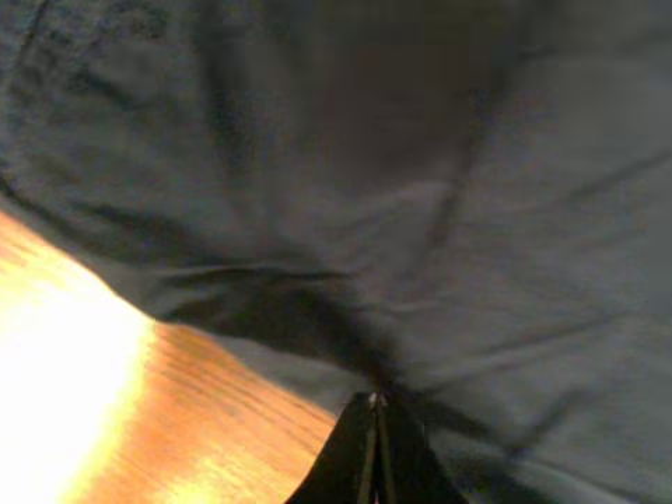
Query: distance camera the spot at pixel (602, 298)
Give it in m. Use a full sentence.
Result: The estimated depth of the spot at pixel (602, 298) from the camera is 0.144 metres.
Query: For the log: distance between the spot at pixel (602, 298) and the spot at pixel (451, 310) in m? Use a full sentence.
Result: From the spot at pixel (602, 298) to the spot at pixel (451, 310) it is 0.051 metres.
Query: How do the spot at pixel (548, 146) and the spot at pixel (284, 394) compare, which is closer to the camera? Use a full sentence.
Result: Comparing how far the spot at pixel (548, 146) and the spot at pixel (284, 394) are from the camera, the nearer is the spot at pixel (548, 146).
